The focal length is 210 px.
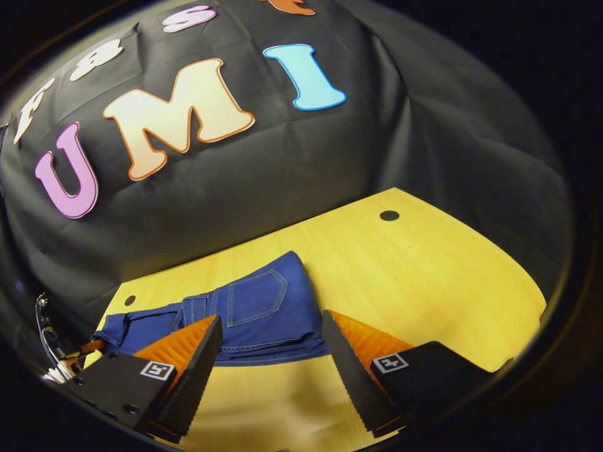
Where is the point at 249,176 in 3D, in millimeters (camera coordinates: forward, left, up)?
(487, 130, 144)

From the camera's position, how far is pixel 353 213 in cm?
59.4

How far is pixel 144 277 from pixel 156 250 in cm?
15.4

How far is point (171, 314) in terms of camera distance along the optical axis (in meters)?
0.321

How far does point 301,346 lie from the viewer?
9.62 inches

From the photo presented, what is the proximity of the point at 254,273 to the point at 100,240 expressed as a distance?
49.1 cm

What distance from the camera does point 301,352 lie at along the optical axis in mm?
244

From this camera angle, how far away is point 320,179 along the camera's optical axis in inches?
22.14

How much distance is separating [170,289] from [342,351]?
53.1cm

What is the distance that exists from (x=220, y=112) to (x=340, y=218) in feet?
1.523

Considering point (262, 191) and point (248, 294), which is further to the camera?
point (262, 191)

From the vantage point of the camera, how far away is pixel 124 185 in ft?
1.177

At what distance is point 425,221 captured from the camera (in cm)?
47.3

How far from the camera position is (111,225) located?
375 millimetres

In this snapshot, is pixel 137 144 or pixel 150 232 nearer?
pixel 137 144

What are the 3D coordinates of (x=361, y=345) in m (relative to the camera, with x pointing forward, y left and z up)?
(0.094, -0.038, -0.077)

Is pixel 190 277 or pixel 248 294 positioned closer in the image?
pixel 248 294

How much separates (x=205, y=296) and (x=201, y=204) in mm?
269

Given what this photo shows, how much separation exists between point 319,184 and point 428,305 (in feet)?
1.464

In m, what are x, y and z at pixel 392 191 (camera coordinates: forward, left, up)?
(0.665, -0.330, 0.141)

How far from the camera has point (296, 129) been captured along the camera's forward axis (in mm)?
472
